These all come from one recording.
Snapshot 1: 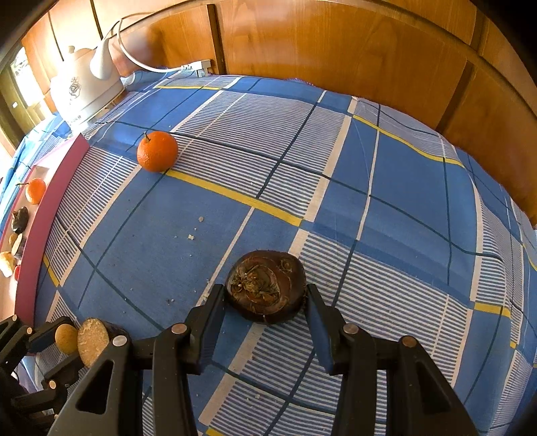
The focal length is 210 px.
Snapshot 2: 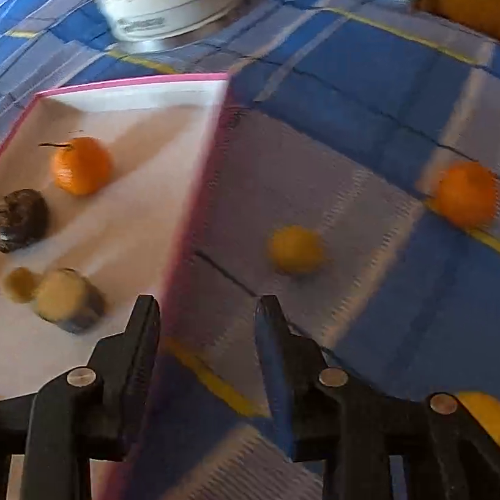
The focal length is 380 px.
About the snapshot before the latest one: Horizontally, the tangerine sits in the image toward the left.
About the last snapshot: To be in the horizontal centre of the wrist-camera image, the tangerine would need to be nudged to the left.
